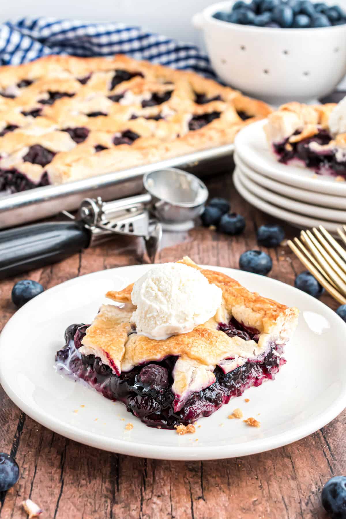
Is the scoop of vanilla ice cream at (173,300) less than 20cm from the camera?
=> no
Is the fresh blueberry at (255,262) less than 100cm from the camera?
=> yes
Is the slice of blueberry pie at (178,344) less than 20cm from the camera?
=> no
Is the point at (62,398) less than 20cm from the camera?
=> no
Is the loose blueberry on table at (25,291) less than 20cm from the camera?
=> no
Is the point at (110,366) less than 91cm from the camera?
=> yes
Judging from the image, how far is the scoop of vanilla ice cream at (173,300) from the slice of blueberry pie at (178,344)?
=> My estimate is 1.9cm.
Looking at this photo, what's the depth of the point at (163,379)?
=> I'd say 37.8cm.
